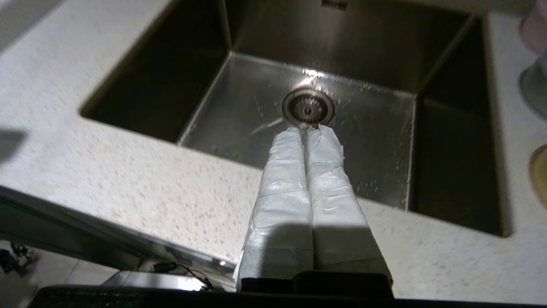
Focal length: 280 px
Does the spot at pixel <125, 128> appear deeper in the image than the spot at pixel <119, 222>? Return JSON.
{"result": true}
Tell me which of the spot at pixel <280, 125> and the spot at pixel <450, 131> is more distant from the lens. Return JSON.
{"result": "spot at pixel <280, 125>"}
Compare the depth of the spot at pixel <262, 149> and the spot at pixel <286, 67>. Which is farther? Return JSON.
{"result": "spot at pixel <286, 67>"}
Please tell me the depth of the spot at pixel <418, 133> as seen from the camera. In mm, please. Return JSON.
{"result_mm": 527}
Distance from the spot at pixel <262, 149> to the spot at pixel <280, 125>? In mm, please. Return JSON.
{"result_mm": 66}
